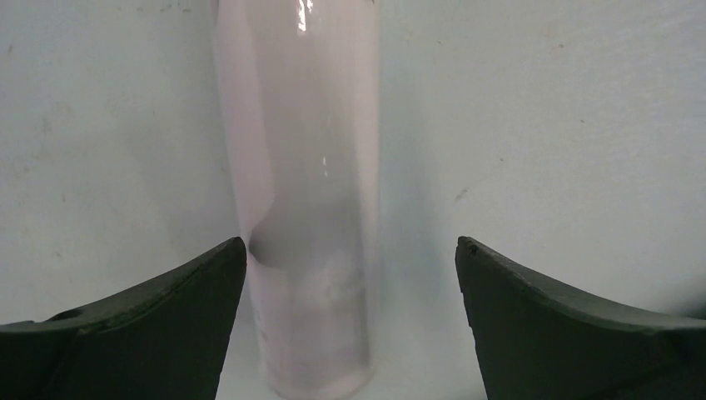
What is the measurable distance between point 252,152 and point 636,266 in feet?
0.592

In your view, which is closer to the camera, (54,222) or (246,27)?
(246,27)

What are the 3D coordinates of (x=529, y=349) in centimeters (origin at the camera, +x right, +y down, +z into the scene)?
(4.3, 3.6, 8.7)

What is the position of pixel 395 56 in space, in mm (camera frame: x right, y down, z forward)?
(19, -67, 165)

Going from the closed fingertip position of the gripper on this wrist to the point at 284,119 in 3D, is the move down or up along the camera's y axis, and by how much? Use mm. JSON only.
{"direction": "up", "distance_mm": 48}

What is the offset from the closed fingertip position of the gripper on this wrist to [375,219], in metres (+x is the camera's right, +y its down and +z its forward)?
(0.012, -0.008, 0.036)

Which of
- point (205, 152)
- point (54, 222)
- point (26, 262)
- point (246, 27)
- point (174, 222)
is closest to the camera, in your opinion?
point (246, 27)

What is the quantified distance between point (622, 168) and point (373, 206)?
4.37 inches

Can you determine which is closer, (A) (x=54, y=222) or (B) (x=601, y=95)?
(B) (x=601, y=95)

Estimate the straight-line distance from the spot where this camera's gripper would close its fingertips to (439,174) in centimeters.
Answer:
6.1

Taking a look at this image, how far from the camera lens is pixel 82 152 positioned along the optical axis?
9.93 inches

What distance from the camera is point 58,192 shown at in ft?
0.903

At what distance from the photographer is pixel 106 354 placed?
0.065 metres

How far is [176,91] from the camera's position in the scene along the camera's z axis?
20.9cm

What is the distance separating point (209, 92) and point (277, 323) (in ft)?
0.437

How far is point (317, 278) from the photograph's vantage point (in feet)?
0.514

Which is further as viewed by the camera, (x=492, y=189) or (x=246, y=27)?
(x=492, y=189)

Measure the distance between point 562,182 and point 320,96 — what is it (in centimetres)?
11.6

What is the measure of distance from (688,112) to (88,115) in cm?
32.6

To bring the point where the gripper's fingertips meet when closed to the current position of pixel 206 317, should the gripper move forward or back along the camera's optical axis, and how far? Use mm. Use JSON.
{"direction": "back", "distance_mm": 40}

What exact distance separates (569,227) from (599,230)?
13 mm

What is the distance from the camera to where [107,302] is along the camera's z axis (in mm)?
80

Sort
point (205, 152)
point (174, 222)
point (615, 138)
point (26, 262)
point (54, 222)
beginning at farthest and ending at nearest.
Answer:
point (26, 262), point (54, 222), point (174, 222), point (205, 152), point (615, 138)

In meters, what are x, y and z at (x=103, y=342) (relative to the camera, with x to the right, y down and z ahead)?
(-0.046, 0.026, 0.065)

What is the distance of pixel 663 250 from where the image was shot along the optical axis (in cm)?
15.9

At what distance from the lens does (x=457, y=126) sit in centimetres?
16.8

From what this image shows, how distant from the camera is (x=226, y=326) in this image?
0.126 m
